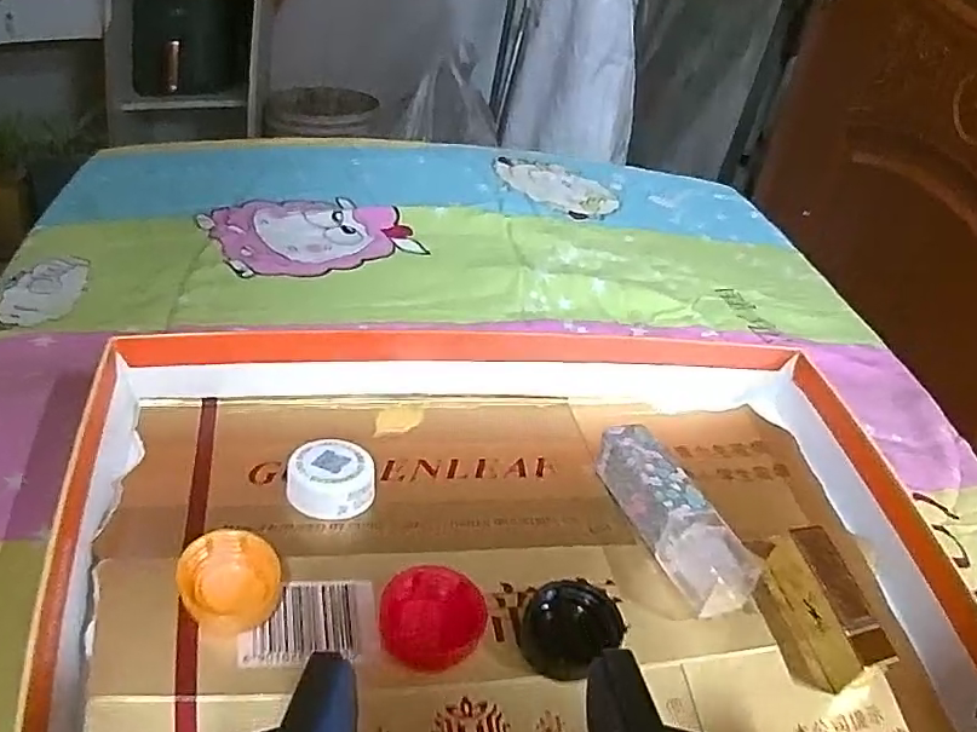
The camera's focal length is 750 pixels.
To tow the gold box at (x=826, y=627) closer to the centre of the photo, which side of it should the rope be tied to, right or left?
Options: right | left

left

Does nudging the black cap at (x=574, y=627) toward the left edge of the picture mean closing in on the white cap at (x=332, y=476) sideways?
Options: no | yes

yes

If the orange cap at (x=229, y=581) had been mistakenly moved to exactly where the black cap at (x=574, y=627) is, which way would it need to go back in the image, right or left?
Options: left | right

left

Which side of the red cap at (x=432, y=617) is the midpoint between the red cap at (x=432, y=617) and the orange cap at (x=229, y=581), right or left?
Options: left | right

left

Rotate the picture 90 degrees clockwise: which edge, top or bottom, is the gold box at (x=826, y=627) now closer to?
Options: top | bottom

bottom

